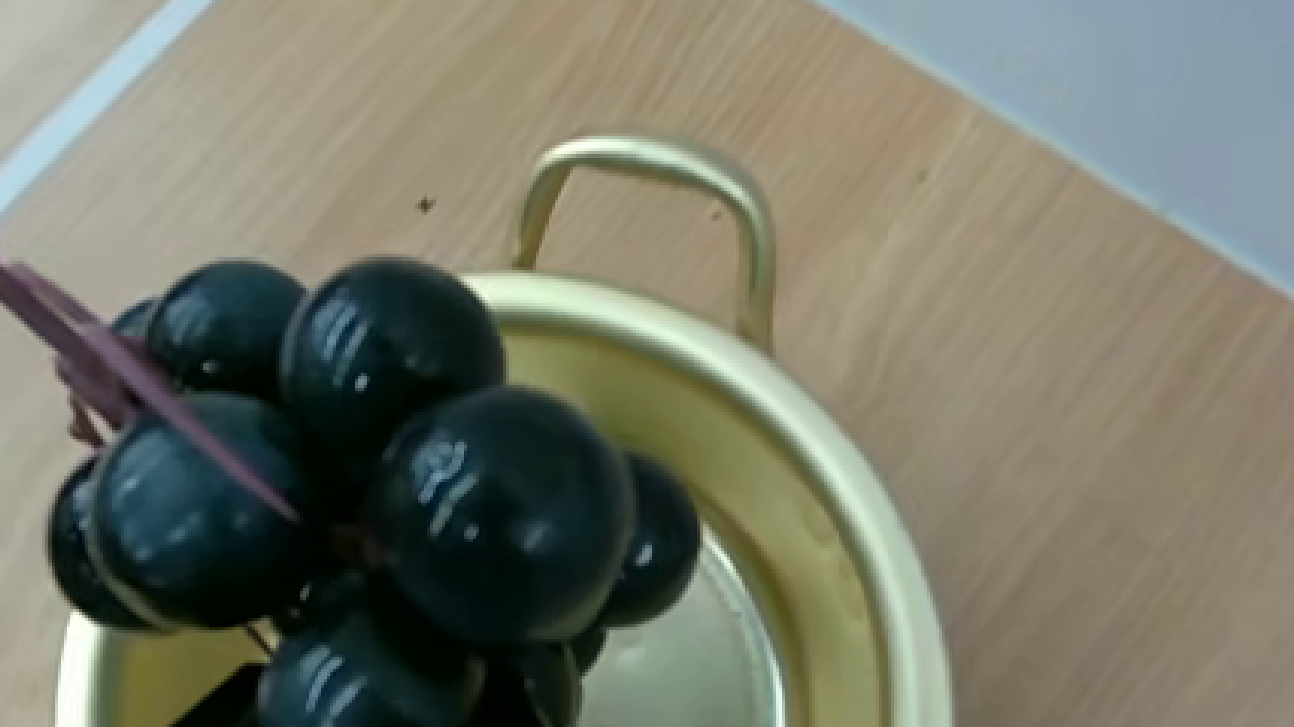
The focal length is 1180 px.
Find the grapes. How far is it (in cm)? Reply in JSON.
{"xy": [437, 507], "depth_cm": 10.0}
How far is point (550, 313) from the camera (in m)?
0.237
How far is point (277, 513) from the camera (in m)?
0.105
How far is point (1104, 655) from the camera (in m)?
0.272
